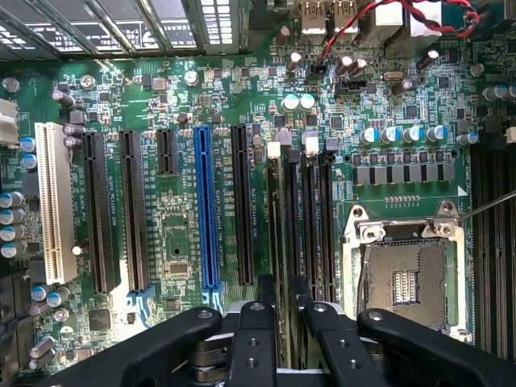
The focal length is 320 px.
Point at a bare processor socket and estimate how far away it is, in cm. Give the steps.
Pixel: (403, 282)
Edges: (343, 273), (463, 268)
Apparent size = √((463 − 343)² + (273 − 268)²) = 120 px
Actual size ≈ 7.7 cm
Depth = focal length × actual size ÷ apparent size = 320 × 7.7 ÷ 120 = 20.5 cm
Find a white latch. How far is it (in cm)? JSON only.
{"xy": [274, 150], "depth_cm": 17.0}
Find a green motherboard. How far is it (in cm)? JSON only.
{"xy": [181, 235], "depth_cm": 18.6}
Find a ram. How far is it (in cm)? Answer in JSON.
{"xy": [282, 226], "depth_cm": 18.4}
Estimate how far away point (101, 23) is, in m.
0.145
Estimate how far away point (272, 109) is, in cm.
18.5
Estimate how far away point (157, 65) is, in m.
0.182
